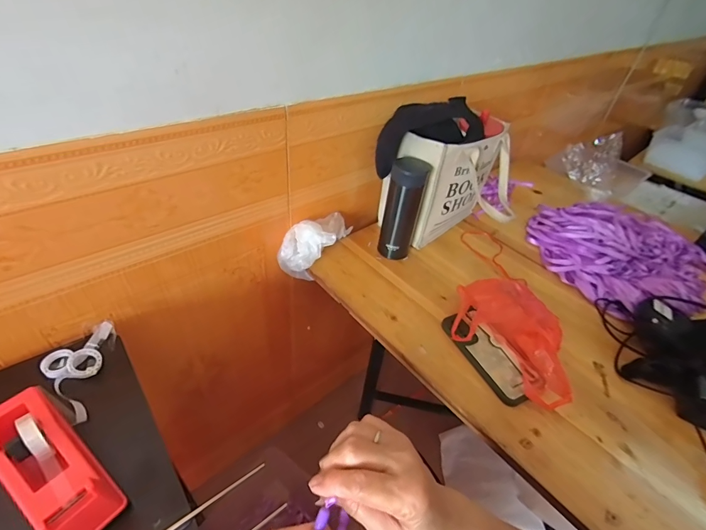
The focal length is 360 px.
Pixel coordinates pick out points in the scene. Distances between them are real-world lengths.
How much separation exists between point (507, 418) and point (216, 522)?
0.889 metres

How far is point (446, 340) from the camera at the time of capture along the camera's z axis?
582 millimetres

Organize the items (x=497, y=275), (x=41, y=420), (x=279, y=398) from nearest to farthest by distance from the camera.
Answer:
1. (x=41, y=420)
2. (x=497, y=275)
3. (x=279, y=398)

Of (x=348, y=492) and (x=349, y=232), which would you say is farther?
(x=349, y=232)

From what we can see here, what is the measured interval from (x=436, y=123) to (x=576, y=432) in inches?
22.51

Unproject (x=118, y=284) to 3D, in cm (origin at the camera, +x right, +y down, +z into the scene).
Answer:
(-34.5, 2.8, 53.0)

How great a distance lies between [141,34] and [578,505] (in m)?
0.725

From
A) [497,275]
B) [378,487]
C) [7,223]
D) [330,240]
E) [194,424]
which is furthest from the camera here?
[194,424]

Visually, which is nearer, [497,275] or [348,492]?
[348,492]

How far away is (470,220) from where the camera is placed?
34.29 inches

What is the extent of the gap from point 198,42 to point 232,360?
0.624 m

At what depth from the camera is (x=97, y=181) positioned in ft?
1.425

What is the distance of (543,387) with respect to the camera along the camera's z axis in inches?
20.13

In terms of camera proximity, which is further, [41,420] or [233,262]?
[233,262]

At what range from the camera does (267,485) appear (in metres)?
1.074

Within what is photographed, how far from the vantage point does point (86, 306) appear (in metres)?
0.519

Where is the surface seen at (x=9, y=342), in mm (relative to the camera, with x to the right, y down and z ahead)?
(-452, 102, 474)

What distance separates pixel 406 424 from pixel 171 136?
46.12 inches

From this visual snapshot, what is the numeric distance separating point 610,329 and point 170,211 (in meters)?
0.738

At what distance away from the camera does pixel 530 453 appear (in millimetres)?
461

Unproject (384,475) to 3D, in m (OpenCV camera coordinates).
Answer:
(0.024, 0.162, 0.277)

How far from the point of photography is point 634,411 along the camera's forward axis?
0.518 meters

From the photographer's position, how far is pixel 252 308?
744mm
